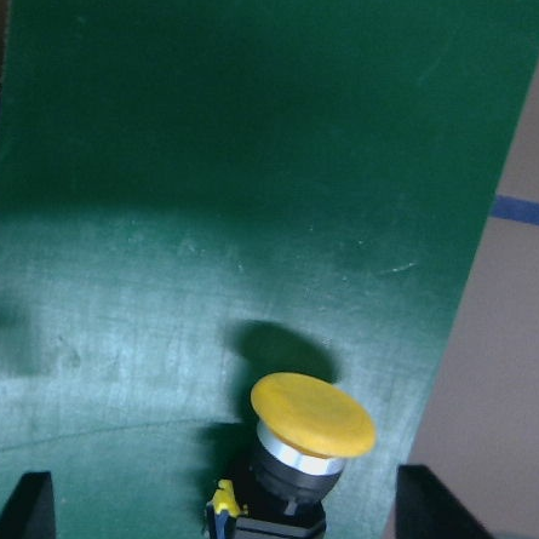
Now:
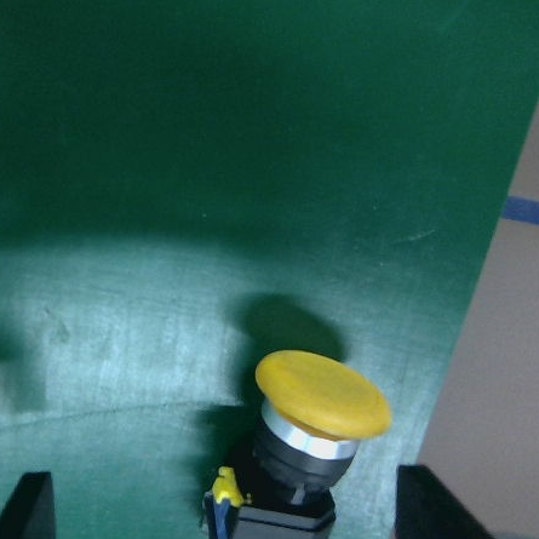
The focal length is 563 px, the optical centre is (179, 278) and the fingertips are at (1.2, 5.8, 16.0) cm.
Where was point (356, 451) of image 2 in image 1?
[345, 466]
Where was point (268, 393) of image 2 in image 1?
[261, 414]
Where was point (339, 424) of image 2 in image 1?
[327, 444]
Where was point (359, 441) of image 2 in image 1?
[346, 458]
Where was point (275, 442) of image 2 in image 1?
[269, 458]
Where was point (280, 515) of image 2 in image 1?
[274, 525]
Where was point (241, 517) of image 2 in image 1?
[239, 527]
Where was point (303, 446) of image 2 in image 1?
[294, 463]
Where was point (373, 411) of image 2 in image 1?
[358, 431]
